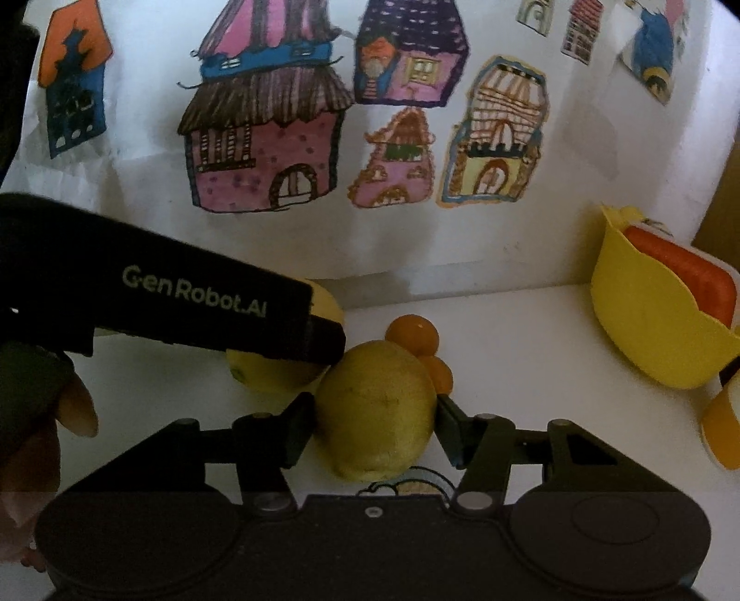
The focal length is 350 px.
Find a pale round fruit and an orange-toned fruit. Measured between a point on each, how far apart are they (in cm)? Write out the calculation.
Pale round fruit: at (376, 401), depth ≈ 11.6 cm
Orange-toned fruit: at (412, 332), depth ≈ 20.0 cm
Difference in the image plane ≈ 2.9 cm
Depth difference = 20.0 - 11.6 = 8.4 cm
Total distance = √(difference in the image plane² + depth difference²) = √(2.9² + 8.4²) = 8.9 cm
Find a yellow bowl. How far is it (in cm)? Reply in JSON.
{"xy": [646, 309], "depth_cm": 20.5}
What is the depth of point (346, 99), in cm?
13.5
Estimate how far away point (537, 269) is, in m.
0.298
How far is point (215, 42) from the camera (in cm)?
9.9
